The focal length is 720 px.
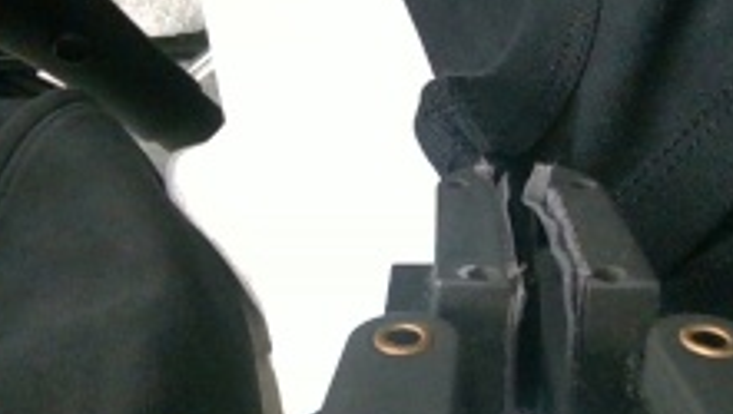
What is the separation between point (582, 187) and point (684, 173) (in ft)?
0.07

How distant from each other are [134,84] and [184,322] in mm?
269

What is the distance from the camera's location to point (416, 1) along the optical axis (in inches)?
7.44

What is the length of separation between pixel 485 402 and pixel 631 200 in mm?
52

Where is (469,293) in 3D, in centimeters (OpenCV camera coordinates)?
(1.1, 0.9, 7.8)

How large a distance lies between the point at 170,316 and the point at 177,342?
0.01 m

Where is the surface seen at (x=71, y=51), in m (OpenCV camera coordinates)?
(-0.184, -0.099, 0.469)

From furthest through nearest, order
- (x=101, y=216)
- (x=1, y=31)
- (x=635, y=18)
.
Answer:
1. (x=1, y=31)
2. (x=101, y=216)
3. (x=635, y=18)

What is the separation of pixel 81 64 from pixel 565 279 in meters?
0.46

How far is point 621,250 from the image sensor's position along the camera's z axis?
8.0 cm

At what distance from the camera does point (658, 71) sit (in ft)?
0.43

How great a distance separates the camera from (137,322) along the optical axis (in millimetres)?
274

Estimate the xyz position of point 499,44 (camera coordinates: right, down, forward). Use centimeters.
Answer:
(3.2, -3.9, 16.9)

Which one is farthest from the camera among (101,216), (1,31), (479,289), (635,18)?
(1,31)

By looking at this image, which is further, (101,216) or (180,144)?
(180,144)

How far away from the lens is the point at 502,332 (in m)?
0.08

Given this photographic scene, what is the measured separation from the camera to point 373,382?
0.07 m

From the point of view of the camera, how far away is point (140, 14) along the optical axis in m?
1.54

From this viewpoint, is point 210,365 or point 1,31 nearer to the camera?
point 210,365

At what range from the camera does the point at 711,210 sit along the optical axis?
104mm

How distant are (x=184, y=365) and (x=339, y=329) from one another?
0.11 m

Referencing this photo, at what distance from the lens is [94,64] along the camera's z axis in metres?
0.48

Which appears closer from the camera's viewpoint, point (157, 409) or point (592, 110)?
point (592, 110)
